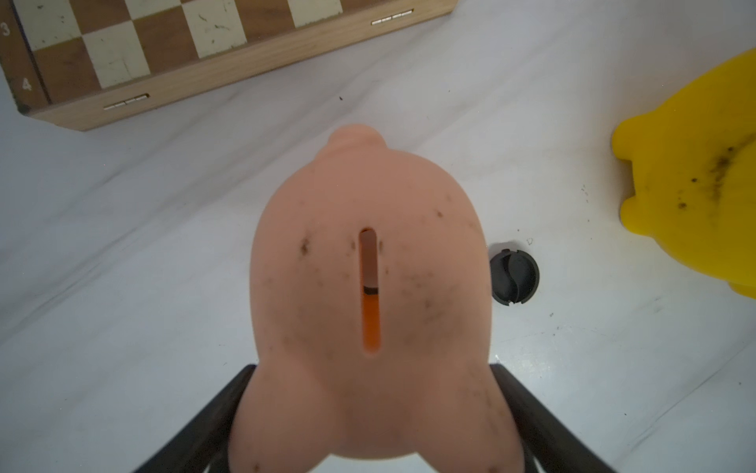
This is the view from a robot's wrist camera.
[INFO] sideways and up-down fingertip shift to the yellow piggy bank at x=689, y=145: 0.153 m to the right; 0.065 m up
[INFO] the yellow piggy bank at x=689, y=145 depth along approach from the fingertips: 0.070 m
